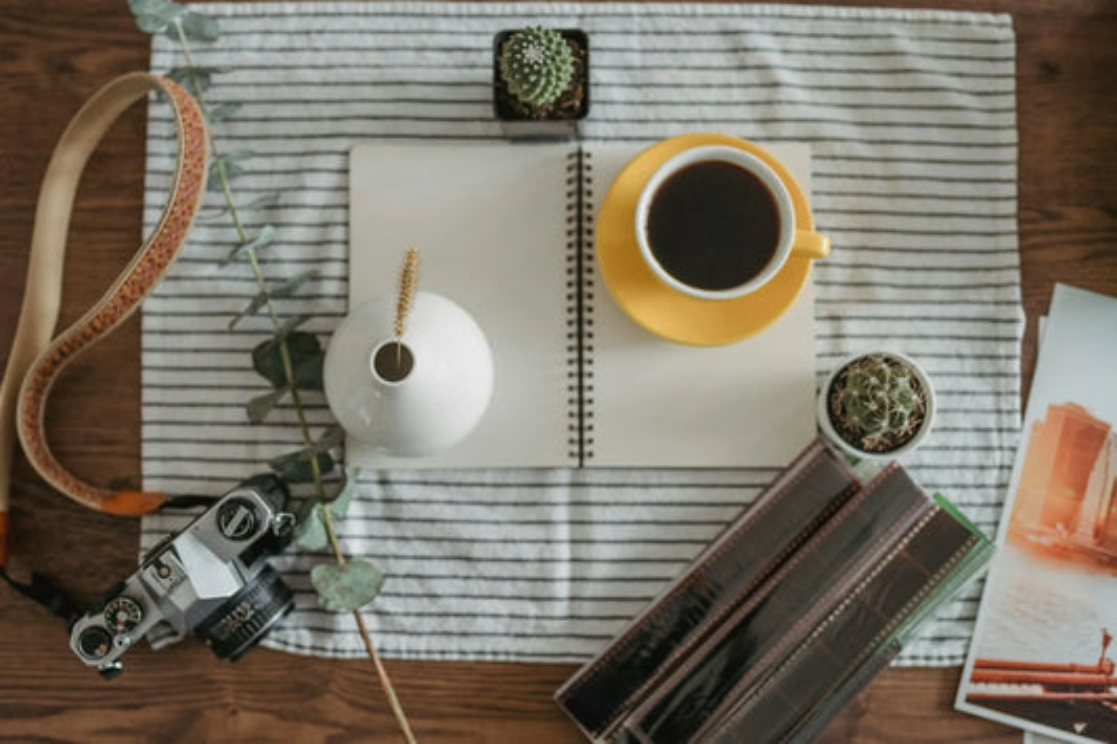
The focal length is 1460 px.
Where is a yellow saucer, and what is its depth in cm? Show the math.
Location: (669, 300)
Edge pixels: (606, 198), (774, 321)
Size in the image = √((774 - 606)² + (321 - 198)²) = 208 px
Actual size ≈ 12.8 cm
Distance = focal length · actual size / size in the image = 1460 · 12.8 / 208 = 89.8 cm
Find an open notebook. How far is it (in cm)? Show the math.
Location: (568, 315)
Edge pixels: (351, 172), (786, 462)
Size in the image = √((786 - 351)² + (462 - 172)²) = 523 px
Actual size ≈ 33.4 cm
Distance = focal length · actual size / size in the image = 1460 · 33.4 / 523 = 93.2 cm
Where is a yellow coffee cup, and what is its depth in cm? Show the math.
Location: (719, 223)
Edge pixels: (636, 208), (828, 246)
Size in the image = √((828 - 636)² + (246 - 208)²) = 196 px
Actual size ≈ 11.9 cm
Distance = focal length · actual size / size in the image = 1460 · 11.9 / 196 = 88.6 cm
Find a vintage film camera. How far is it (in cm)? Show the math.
Location: (200, 583)
Edge pixels: (84, 661), (294, 520)
Size in the image = √((294 - 84)² + (661 - 520)²) = 253 px
Actual size ≈ 14.7 cm
Distance = focal length · actual size / size in the image = 1460 · 14.7 / 253 = 84.8 cm
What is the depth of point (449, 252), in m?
0.93
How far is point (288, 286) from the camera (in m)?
0.91
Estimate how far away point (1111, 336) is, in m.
0.94
